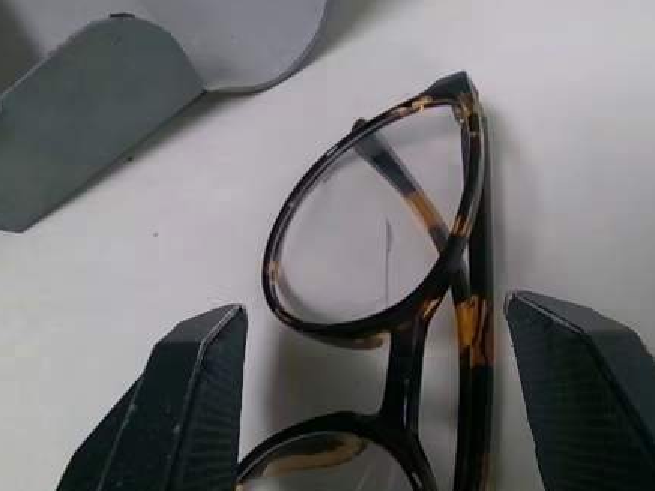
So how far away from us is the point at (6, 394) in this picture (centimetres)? The camera is 12.4 cm from the point at (6, 394).
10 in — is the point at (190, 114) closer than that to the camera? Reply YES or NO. YES
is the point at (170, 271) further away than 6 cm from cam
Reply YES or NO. YES
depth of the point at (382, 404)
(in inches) Close to 4.2 in.
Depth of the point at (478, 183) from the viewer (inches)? Approximately 4.7 in.
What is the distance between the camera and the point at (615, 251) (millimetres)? Depth: 117 mm.
